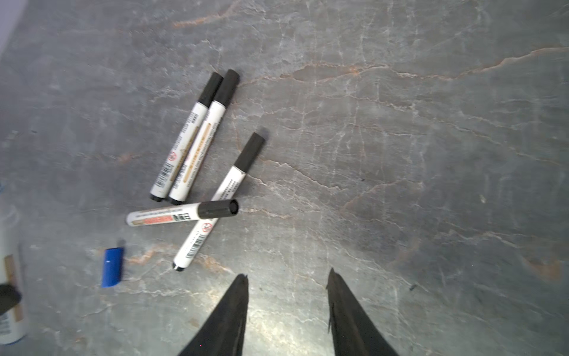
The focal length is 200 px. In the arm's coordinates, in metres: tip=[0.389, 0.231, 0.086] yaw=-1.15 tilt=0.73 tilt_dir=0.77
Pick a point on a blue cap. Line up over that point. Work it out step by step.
Blue cap: pixel (111, 266)
Spot straight below the gripper: (311, 257)
Error right in the picture ≈ -0.207 m
Error up in the picture ≈ -0.016 m
Picture right, in the arm's axes = (cos(yaw), sin(yaw)) = (cos(-1.15), sin(-1.15)) = (0.408, -0.913)
Picture up, in the arm's axes = (-sin(yaw), cos(yaw)) = (0.913, 0.408)
Move = error right * picture right + error up * picture up = -0.207 * (0.408, -0.913) + (-0.016) * (0.913, 0.408) = (-0.099, 0.182) m
New position = tip + move = (0.389, 0.231) + (-0.099, 0.182) = (0.290, 0.413) m
Length of the move = sqrt((-0.099)^2 + 0.182^2) = 0.207 m
Lined up before moving (within 0.02 m)? 0.207 >= 0.02, so no
